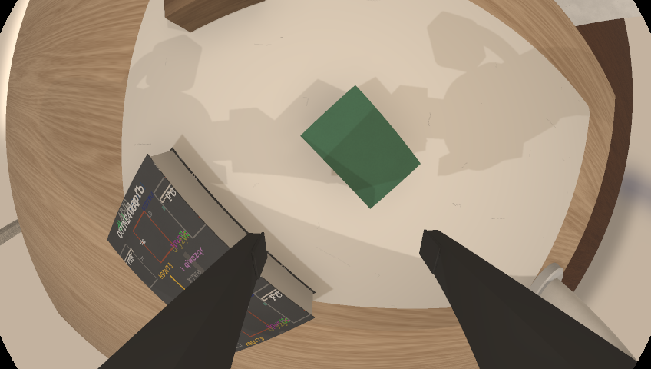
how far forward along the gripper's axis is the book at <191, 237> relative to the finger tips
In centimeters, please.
4.2 centimeters from the fingertips.
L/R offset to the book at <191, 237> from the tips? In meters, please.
0.110 meters to the left, approximately.
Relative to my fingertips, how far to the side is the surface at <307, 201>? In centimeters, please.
Just about 2.3 centimeters to the left.
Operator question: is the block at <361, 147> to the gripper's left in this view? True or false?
false
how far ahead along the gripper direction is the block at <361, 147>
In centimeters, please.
3.9 centimeters in the pointing direction.
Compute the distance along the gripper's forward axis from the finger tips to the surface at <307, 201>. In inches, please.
3.0 inches more.
